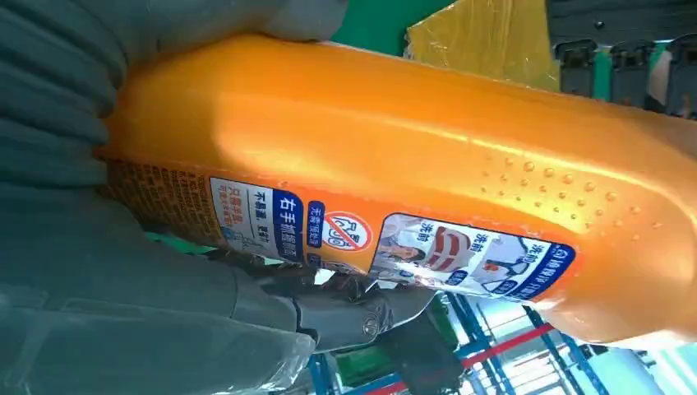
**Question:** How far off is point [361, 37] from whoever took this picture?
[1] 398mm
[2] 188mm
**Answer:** [1] 398mm

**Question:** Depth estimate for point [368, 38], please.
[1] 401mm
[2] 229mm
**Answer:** [1] 401mm

